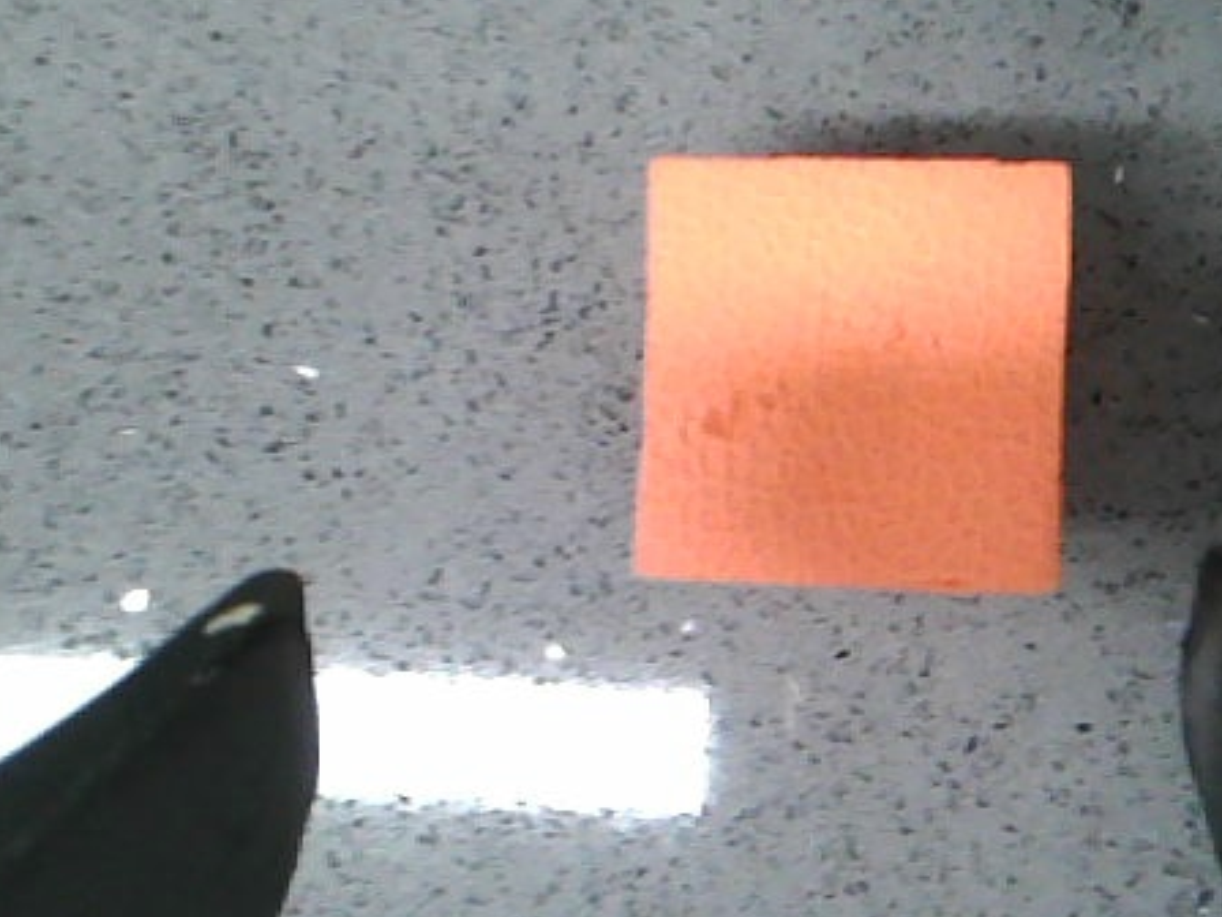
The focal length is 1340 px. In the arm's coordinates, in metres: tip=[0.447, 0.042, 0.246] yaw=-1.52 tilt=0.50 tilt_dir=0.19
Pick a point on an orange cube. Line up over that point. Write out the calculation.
Orange cube: at (855, 315)
Where the gripper would land: (819, 597)
Offset right in the picture ≈ 0.006 m
Offset up in the picture ≈ 0.039 m
Picture right, in the arm's axes = (cos(yaw), sin(yaw)) = (cos(-1.52), sin(-1.52)) = (0.051, -0.999)
Picture up, in the arm's axes = (-sin(yaw), cos(yaw)) = (0.999, 0.051)
Move = offset right × picture right + offset up × picture up = 0.006 × (0.051, -0.999) + 0.039 × (0.999, 0.051) = (0.039, -0.004) m
New position = tip + move = (0.447, 0.042) + (0.039, -0.004) = (0.486, 0.038) m
Length of the move = √(0.039² + (-0.004)²) = 0.039 m
Lined up to begin with (within 0.02 m)? 0.039 ≥ 0.02, so no
